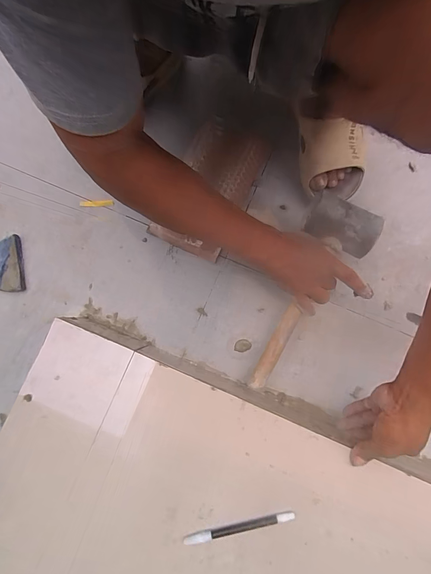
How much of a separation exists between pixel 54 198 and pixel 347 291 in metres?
0.545

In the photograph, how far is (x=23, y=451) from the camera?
0.410m

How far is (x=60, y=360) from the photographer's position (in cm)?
42.2

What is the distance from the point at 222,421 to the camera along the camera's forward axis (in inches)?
16.58

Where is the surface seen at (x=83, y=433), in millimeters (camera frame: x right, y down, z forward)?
(-176, 196, 415)

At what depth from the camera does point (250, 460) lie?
0.409 metres

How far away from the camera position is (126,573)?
1.307 ft

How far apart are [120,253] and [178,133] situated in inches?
9.29

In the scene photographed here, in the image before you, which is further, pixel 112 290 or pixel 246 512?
pixel 112 290

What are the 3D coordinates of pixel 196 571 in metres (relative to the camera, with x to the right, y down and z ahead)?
(-0.024, 0.368, 0.401)

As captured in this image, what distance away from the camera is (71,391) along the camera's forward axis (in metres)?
0.422

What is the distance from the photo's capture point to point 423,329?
1.085 ft

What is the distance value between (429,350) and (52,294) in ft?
1.792

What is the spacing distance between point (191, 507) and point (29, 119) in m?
0.696

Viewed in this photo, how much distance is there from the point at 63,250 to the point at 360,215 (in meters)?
0.486

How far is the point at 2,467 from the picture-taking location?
0.405m

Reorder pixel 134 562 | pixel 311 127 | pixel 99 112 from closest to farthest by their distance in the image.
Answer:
pixel 99 112, pixel 134 562, pixel 311 127

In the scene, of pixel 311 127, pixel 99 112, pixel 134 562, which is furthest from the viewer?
pixel 311 127

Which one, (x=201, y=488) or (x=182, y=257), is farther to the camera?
(x=182, y=257)

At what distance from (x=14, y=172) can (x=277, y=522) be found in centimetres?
70.1

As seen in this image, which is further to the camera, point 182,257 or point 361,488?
point 182,257

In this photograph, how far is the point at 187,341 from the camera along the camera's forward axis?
1.721 feet

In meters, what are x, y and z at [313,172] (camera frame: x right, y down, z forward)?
(0.163, -0.190, 0.516)
